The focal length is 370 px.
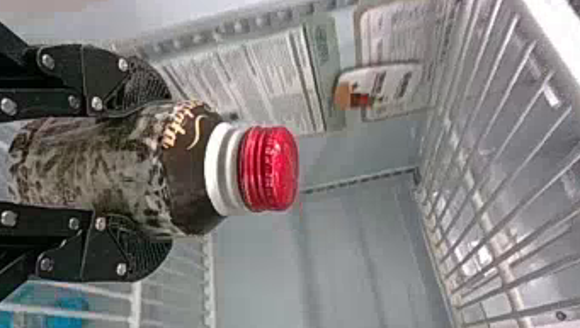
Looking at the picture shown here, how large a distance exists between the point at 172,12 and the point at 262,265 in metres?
0.341

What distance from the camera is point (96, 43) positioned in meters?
0.232

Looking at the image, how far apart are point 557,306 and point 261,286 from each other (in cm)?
33.7

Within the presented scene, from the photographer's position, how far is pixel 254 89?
29.1cm

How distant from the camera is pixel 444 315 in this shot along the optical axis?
1.351 ft

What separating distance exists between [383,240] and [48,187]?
1.275 feet

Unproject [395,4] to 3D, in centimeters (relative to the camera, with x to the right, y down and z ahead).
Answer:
(6.7, -10.2, 23.5)

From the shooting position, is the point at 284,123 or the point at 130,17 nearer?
the point at 130,17

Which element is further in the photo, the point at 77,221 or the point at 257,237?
the point at 257,237

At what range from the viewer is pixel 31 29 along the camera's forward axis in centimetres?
21.6

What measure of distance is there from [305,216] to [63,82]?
1.308 ft

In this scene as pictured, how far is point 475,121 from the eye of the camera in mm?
256

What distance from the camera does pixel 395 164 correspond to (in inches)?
17.34

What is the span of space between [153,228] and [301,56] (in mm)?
171

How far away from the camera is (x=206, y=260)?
0.466m

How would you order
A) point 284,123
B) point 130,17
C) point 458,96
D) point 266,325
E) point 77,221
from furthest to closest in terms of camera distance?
point 266,325 > point 284,123 > point 458,96 > point 130,17 > point 77,221

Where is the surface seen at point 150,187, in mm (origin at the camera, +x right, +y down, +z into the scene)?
(-51, 9, 133)

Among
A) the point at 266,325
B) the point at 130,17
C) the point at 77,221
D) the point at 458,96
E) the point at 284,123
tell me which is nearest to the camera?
the point at 77,221

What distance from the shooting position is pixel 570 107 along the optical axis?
14.4cm

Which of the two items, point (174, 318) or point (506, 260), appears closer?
point (506, 260)

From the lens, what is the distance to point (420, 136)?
15.41 inches

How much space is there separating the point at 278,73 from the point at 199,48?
0.202 feet

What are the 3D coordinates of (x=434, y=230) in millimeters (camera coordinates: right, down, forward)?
(165, 76, 424)
